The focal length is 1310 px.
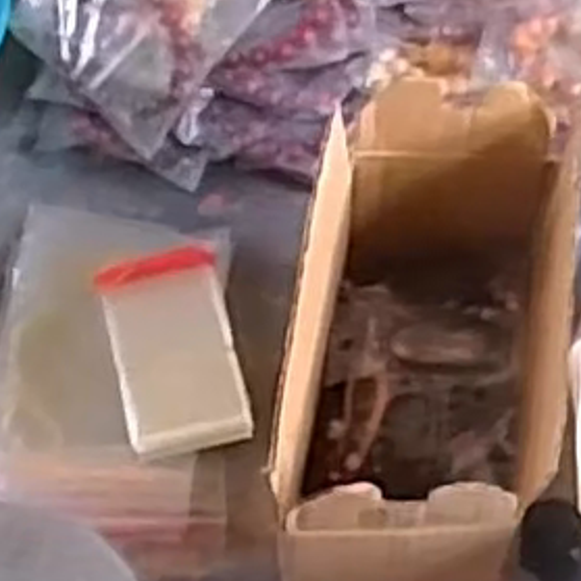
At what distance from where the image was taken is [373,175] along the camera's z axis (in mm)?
659

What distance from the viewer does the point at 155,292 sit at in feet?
2.453

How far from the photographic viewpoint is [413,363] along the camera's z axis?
658 millimetres

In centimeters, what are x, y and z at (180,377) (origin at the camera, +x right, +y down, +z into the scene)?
(-6.0, 4.8, 72.7)

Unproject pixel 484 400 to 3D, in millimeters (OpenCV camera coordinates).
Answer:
(98, 56, 652)

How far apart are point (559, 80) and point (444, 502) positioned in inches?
11.78

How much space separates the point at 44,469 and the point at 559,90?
0.349 meters

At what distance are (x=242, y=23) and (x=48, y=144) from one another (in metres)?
0.146

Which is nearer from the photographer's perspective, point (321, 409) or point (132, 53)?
point (321, 409)

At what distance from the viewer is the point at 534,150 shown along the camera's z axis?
63.7 centimetres

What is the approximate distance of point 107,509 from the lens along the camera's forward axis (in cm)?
69.7

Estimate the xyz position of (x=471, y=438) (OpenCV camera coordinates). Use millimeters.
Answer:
(91, 74, 648)

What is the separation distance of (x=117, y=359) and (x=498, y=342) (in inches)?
8.53

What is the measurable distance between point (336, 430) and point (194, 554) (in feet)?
0.333

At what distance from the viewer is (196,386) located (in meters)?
0.725

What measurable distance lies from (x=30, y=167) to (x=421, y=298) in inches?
10.58

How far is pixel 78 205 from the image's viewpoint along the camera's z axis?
79.2cm

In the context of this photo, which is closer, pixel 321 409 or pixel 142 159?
pixel 321 409

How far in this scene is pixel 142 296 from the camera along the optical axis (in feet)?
2.454

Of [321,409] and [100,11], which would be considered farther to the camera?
[100,11]

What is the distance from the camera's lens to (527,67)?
730 mm
